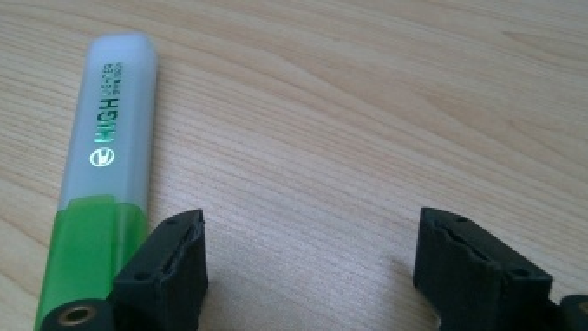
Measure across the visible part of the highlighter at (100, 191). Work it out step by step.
Real span: about 2.4 cm
Edges: (62, 185), (146, 200)
Span in the image = sqrt((146 - 62)^2 + (200 - 185)^2) = 85 px
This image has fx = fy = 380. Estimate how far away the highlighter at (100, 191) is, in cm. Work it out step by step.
Distance = focal length * real span / span in the image = 380 * 2.4 / 85 = 10.7 cm
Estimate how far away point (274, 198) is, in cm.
12.2
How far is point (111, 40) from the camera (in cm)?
14.2
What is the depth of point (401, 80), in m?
0.151
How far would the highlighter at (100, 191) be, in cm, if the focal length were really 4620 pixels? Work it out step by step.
Distance = focal length * real span / span in the image = 4620 * 2.4 / 85 = 130.4 cm
